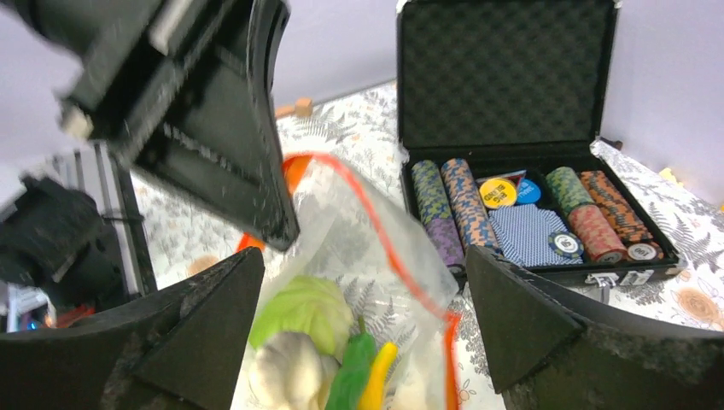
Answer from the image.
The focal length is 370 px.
point column 330, row 383 camera depth (cm)	29.4
point column 169, row 263 depth estimate (cm)	45.6
point column 469, row 360–point column 169, row 263 distance (cm)	36.9
point column 260, row 54 observed depth (cm)	15.8
lens-to-point column 469, row 360 distance (cm)	37.2
